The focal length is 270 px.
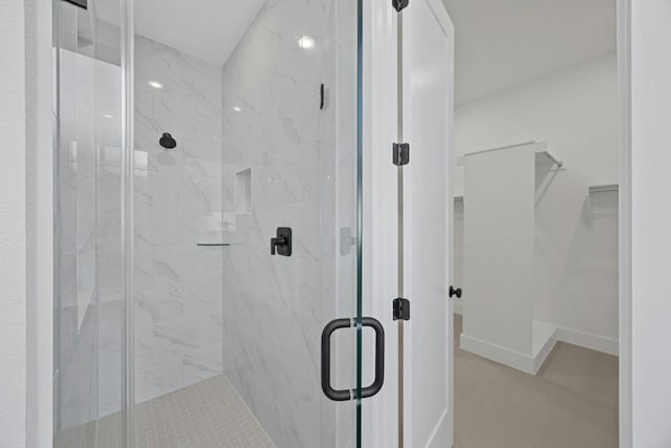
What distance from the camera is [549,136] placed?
9.32 feet

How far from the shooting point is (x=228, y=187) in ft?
7.13

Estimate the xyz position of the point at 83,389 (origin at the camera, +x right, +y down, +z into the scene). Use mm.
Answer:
(-627, 412, 681)

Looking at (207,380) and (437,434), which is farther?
(207,380)

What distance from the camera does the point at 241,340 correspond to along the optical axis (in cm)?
193

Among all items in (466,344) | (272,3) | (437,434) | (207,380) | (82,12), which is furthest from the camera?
(466,344)

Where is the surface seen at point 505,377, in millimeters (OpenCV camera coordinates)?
(1352, 1215, 2174)

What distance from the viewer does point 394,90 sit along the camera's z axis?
1.03 meters

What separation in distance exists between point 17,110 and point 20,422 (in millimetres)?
318

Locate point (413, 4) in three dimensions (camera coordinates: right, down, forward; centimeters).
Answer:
(31, -88, 110)

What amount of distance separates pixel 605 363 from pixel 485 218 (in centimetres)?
157

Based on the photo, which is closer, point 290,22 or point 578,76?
point 290,22

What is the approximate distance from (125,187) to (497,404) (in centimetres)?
242

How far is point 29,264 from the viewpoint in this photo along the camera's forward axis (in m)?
0.30

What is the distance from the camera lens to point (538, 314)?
9.62 ft

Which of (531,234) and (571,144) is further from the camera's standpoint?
(571,144)

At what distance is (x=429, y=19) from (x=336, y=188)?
96 centimetres

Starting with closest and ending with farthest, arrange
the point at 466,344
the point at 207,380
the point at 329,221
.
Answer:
the point at 329,221 < the point at 207,380 < the point at 466,344

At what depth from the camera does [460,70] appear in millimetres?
2787

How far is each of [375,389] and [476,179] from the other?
97.2 inches

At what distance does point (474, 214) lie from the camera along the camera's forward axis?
2604mm

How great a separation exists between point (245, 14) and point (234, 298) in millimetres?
1955

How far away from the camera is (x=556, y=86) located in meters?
2.75
